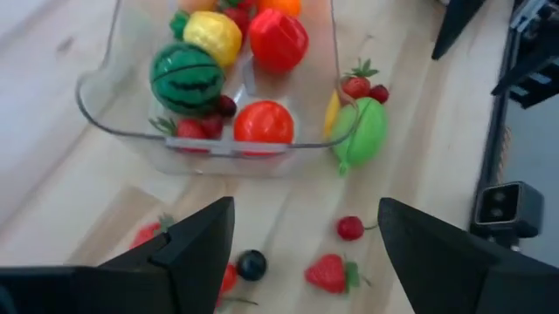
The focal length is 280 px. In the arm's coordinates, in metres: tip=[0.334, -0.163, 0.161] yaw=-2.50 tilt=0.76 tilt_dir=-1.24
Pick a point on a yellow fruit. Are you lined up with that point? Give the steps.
Yellow fruit: pixel (212, 37)
Going straight down, the gripper lands at: (245, 241)
Offset right in the image ≈ -0.046 m
Offset up in the image ≈ 0.174 m
Image right, in the arm's axes = (cos(yaw), sin(yaw)) = (cos(-2.50), sin(-2.50)) = (-0.801, -0.598)
Image up, in the arm's axes = (-sin(yaw), cos(yaw)) = (0.598, -0.801)
Move = offset right × image right + offset up × image up = -0.046 × (-0.801, -0.598) + 0.174 × (0.598, -0.801) = (0.141, -0.112) m
Target = tip + move = (0.334, -0.163) + (0.141, -0.112) = (0.475, -0.275) m
Length of the move = √(0.141² + (-0.112)²) = 0.180 m
Lined up (within 0.02 m)? 0.180 ≥ 0.02, so no
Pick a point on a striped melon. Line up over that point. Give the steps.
Striped melon: pixel (186, 78)
Going straight down, the gripper lands at: (245, 241)
Offset right in the image ≈ -0.061 m
Offset up in the image ≈ 0.118 m
Image right, in the arm's axes = (cos(yaw), sin(yaw)) = (cos(-2.50), sin(-2.50)) = (-0.801, -0.598)
Image up, in the arm's axes = (-sin(yaw), cos(yaw)) = (0.598, -0.801)
Move = offset right × image right + offset up × image up = -0.061 × (-0.801, -0.598) + 0.118 × (0.598, -0.801) = (0.119, -0.058) m
Target = tip + move = (0.334, -0.163) + (0.119, -0.058) = (0.453, -0.221) m
Length of the move = √(0.119² + (-0.058)²) = 0.132 m
Lined up before the move (within 0.02 m)? 0.132 ≥ 0.02, so no
